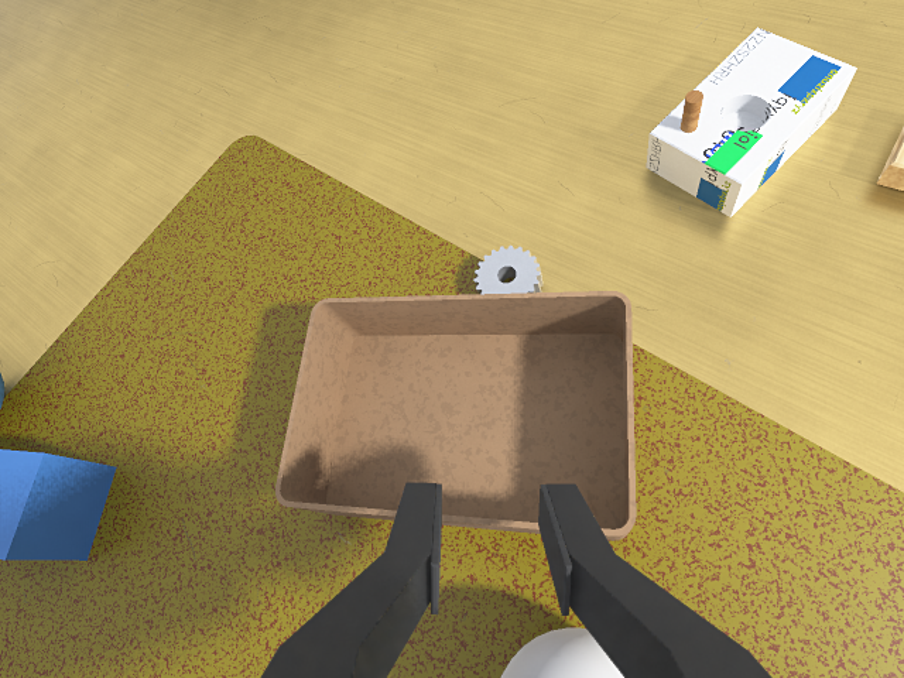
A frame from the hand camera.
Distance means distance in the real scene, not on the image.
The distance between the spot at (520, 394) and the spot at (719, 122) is 0.127 metres.
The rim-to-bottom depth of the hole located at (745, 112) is 0.009 metres.
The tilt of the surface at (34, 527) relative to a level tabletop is 90°.
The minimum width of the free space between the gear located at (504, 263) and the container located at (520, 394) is 0.007 metres.
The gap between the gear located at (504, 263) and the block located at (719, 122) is 0.064 metres.
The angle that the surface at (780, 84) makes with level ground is 0°.
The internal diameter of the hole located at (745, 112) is 0.017 metres.
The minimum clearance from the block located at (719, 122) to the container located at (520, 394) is 0.065 metres.
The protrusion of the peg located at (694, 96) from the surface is 0.015 metres.
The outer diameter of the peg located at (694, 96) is 0.006 metres.
